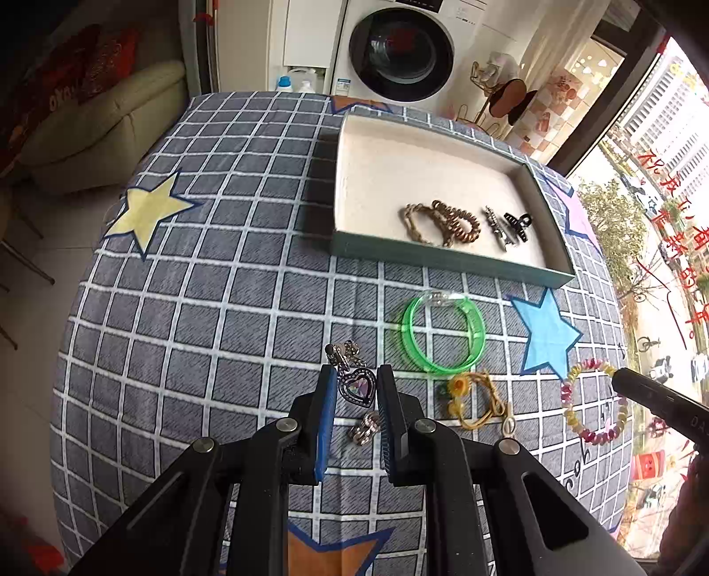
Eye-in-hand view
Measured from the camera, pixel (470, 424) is 7.7 in away.
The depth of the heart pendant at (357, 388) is 4.9 in.
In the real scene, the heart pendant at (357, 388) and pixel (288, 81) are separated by 55.9 in, point to point.
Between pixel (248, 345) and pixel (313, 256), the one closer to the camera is pixel (248, 345).
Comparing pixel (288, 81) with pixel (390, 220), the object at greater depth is pixel (288, 81).
